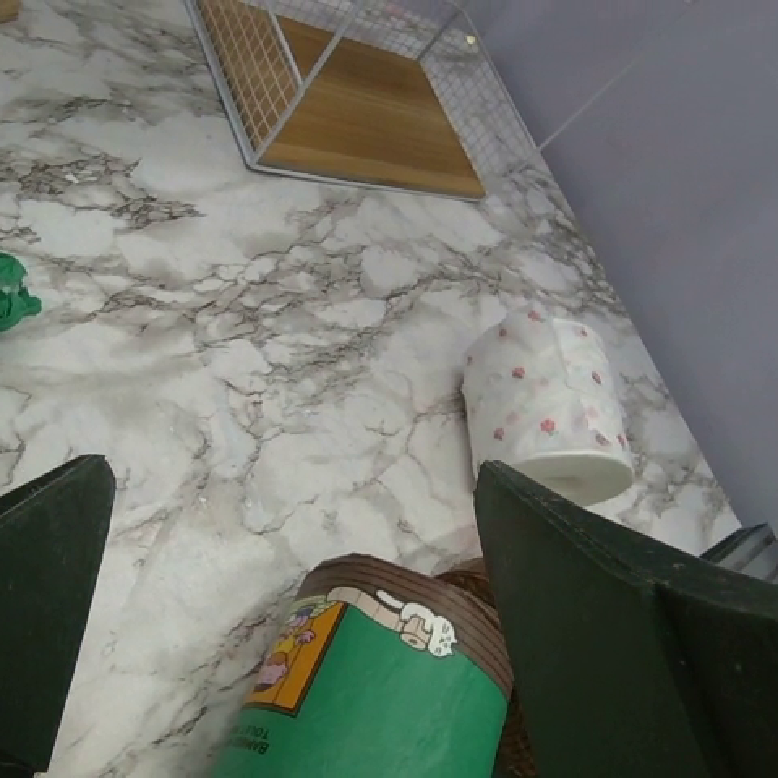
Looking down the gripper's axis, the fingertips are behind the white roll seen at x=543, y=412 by 18.9 centimetres.
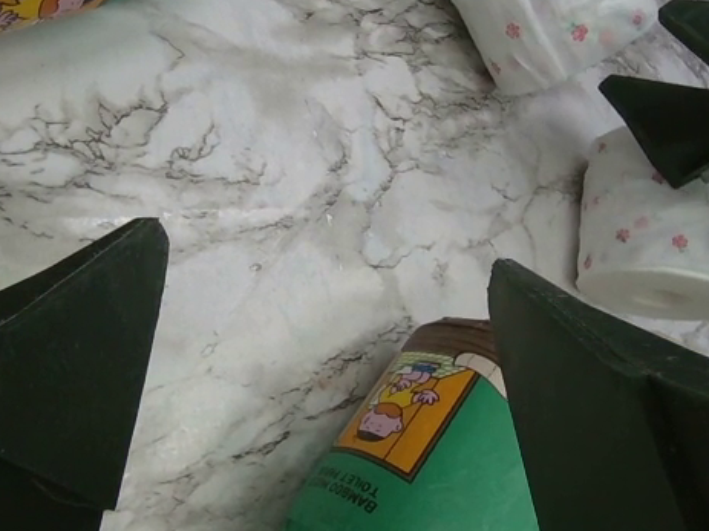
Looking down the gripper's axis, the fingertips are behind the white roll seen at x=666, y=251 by 13.8 centimetres.
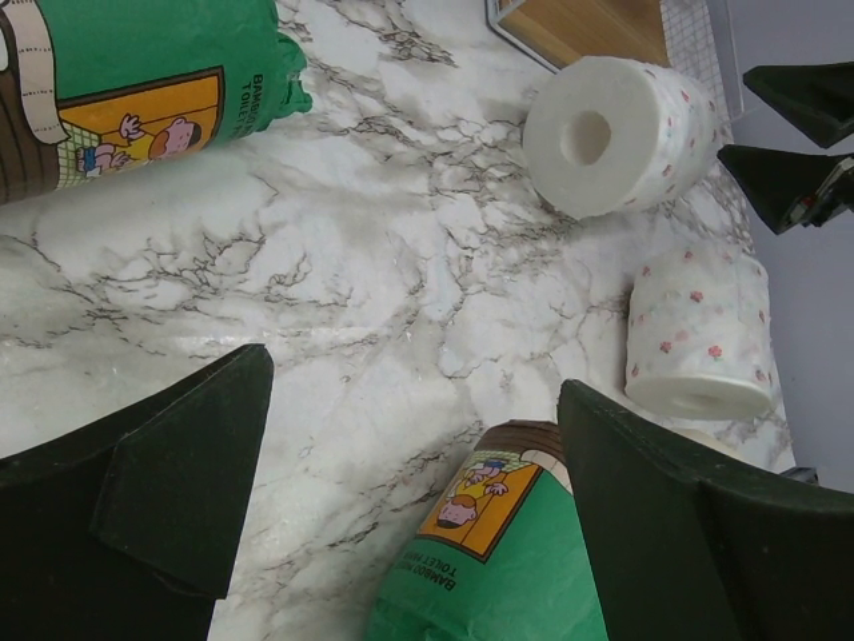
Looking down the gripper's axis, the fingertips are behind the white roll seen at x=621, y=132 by 25.0 centimetres.
